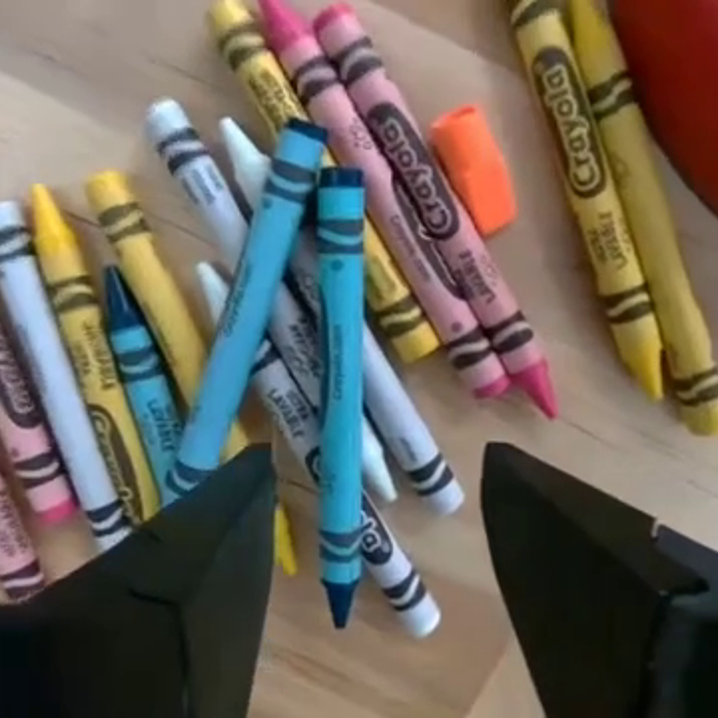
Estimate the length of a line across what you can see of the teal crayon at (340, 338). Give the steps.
True size ~ 9.3 cm
Edge pixels: (340, 168), (340, 627)
Apparent size = 627 - 168 = 459 px
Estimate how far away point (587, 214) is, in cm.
12.8
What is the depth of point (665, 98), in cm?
12.3
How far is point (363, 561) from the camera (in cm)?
14.2
